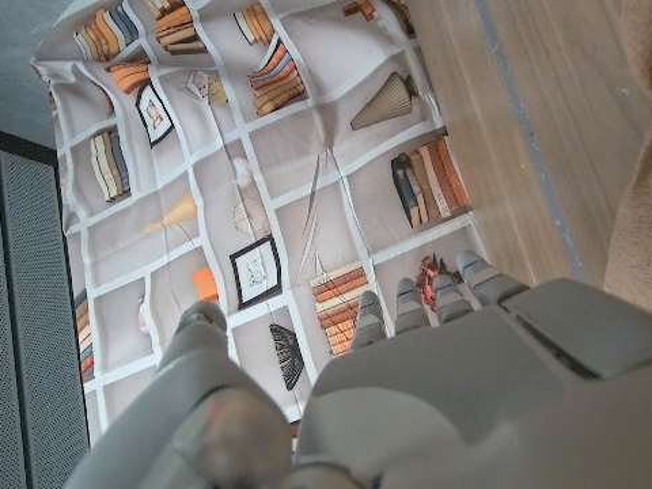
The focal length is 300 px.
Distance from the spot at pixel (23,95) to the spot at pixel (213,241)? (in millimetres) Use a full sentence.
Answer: The spot at pixel (213,241) and the spot at pixel (23,95) sit about 1165 mm from each other.
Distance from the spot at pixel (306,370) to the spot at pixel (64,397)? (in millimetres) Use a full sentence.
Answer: The spot at pixel (64,397) and the spot at pixel (306,370) sit about 1223 mm from each other.
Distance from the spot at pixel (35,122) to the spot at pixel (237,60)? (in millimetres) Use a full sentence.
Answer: The spot at pixel (237,60) and the spot at pixel (35,122) sit about 1189 mm from each other.
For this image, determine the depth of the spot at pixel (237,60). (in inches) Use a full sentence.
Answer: From the lens, the spot at pixel (237,60) is about 27.2 in away.
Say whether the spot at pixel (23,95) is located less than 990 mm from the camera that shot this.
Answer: No.
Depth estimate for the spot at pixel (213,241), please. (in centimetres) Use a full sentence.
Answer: The depth of the spot at pixel (213,241) is 63.2 cm.
